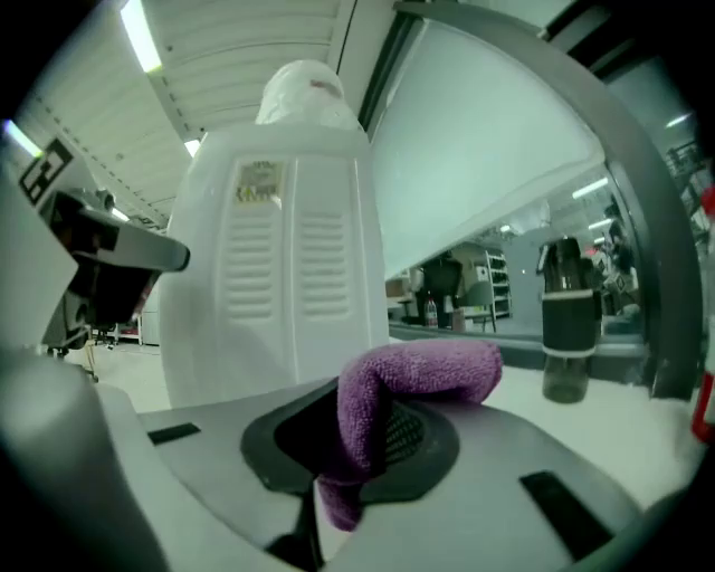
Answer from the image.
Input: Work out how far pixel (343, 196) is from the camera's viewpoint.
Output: 7.7 in.
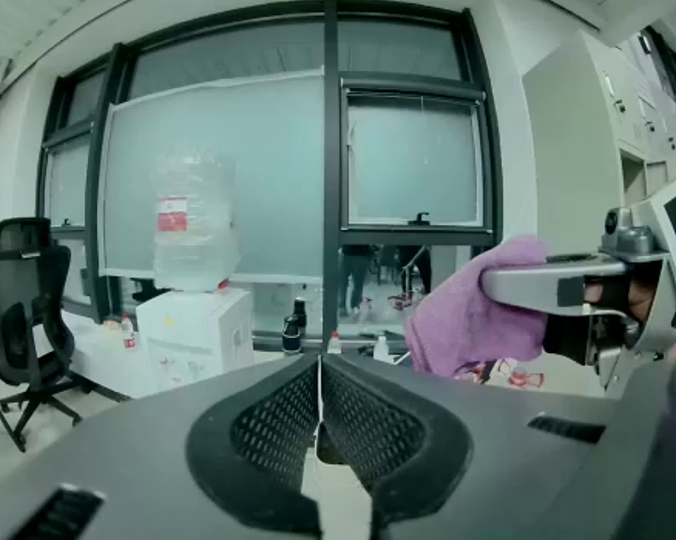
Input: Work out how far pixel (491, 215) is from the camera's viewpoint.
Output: 45.6 in.
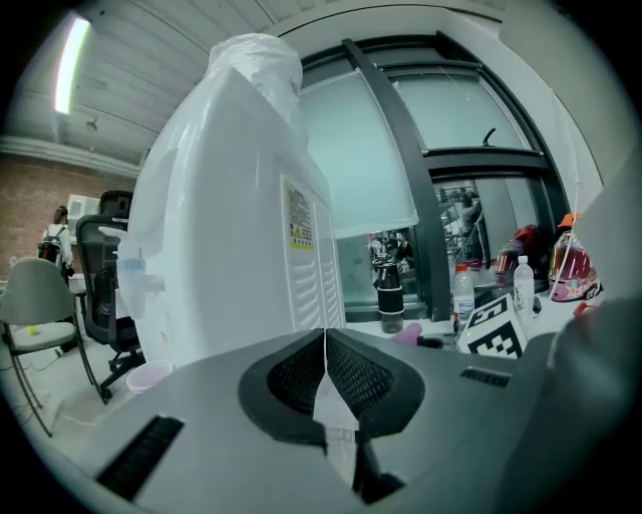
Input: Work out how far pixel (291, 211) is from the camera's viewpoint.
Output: 5.8 in.
